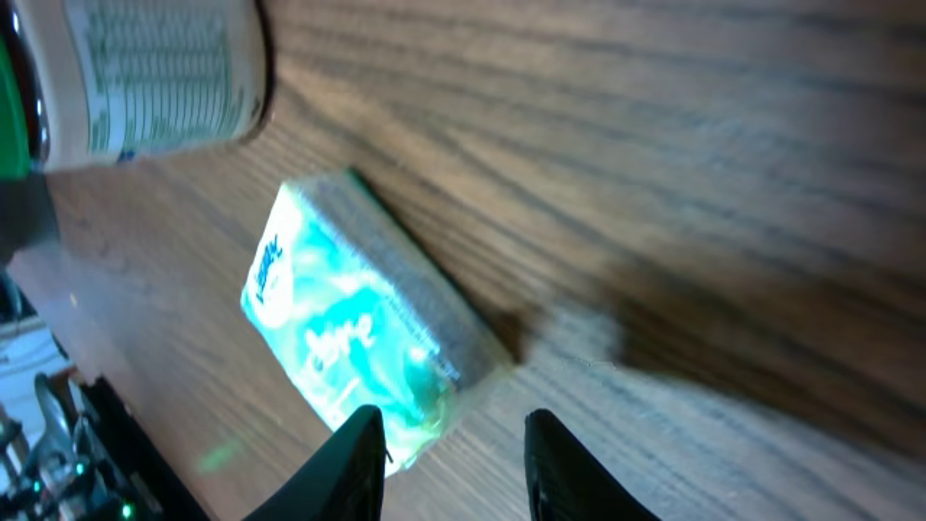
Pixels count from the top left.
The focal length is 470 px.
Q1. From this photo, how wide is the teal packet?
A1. 73 mm

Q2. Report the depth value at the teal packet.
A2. 116 mm

